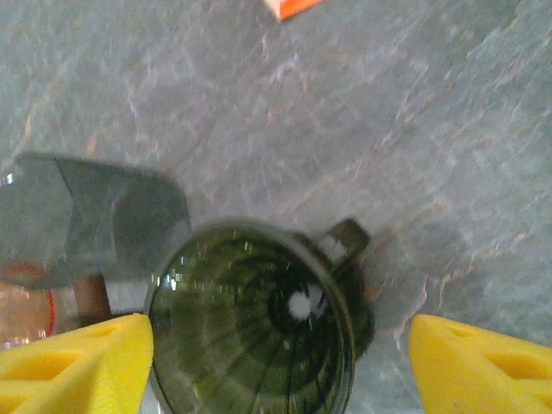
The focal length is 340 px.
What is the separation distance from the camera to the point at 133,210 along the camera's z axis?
0.222m

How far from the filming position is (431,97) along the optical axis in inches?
7.86

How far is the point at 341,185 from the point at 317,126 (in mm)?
44

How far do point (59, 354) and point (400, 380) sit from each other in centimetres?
18.2

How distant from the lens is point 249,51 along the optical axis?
0.257m

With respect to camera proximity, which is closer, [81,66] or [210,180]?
[210,180]

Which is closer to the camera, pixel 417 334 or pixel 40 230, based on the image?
pixel 417 334

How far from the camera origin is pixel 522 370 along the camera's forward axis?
7.0cm

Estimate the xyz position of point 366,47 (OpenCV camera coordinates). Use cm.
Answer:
(5.7, -10.2, 21.9)

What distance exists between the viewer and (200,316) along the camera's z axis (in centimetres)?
18.1

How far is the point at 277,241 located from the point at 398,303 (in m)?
0.097

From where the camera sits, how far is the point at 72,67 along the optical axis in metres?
0.348

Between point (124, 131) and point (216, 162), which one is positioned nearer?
point (216, 162)

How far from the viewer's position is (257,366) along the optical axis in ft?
0.601

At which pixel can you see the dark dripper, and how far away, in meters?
(246,320), 0.200 meters

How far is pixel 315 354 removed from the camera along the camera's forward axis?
0.590 ft

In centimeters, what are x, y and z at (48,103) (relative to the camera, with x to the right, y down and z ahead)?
(-24.8, -10.8, 35.9)

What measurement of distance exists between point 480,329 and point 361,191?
13.8cm
